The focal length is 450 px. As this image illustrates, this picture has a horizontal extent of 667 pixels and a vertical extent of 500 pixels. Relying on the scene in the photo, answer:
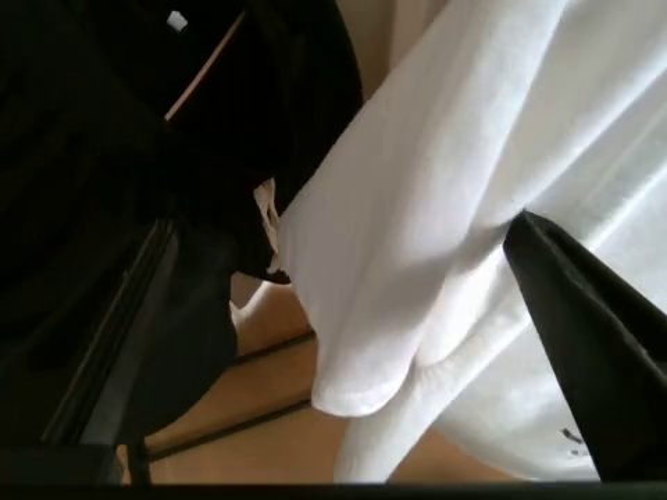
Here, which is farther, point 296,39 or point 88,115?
point 296,39

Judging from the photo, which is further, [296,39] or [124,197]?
[296,39]

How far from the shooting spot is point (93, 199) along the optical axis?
0.799 feet

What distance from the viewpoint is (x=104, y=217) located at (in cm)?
25.2

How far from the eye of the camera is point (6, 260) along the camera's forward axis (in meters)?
0.216

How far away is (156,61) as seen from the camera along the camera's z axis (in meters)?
0.301

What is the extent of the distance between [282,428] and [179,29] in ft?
3.305

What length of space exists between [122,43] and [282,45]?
0.446ft

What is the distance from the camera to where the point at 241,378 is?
46.40 inches

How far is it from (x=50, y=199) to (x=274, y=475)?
982 millimetres

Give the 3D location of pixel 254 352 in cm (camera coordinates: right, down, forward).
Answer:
(-21.5, 27.8, 121.7)

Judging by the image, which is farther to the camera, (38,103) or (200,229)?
(200,229)

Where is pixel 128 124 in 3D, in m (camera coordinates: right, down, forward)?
(-0.110, -0.068, 0.235)

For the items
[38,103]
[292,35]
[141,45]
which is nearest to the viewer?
[38,103]

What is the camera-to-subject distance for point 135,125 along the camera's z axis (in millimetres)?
238

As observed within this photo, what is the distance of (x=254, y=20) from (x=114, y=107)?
15.5 centimetres

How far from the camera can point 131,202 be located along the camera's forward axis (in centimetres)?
26.4

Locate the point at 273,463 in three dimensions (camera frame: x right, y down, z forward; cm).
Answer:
(-14.7, 51.5, 107.6)

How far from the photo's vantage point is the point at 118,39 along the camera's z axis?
0.274 m

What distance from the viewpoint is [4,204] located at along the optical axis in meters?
0.208

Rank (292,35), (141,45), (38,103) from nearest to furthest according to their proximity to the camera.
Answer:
1. (38,103)
2. (141,45)
3. (292,35)

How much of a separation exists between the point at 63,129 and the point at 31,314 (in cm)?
10.2

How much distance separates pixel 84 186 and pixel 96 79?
5.8 cm
